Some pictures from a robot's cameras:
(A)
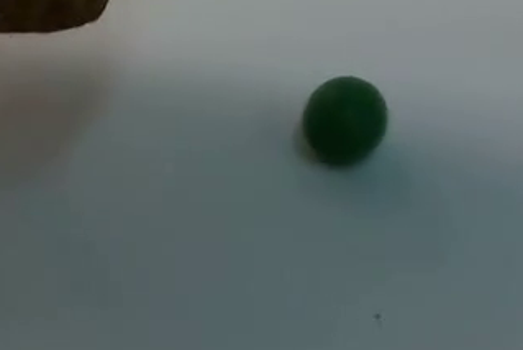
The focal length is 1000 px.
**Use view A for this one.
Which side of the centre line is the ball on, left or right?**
right

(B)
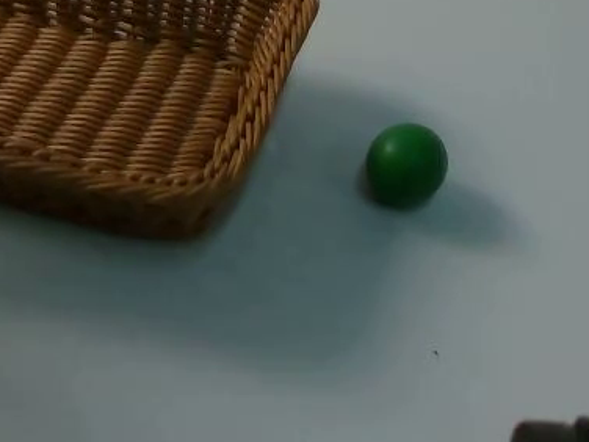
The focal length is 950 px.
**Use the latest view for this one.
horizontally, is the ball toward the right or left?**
right

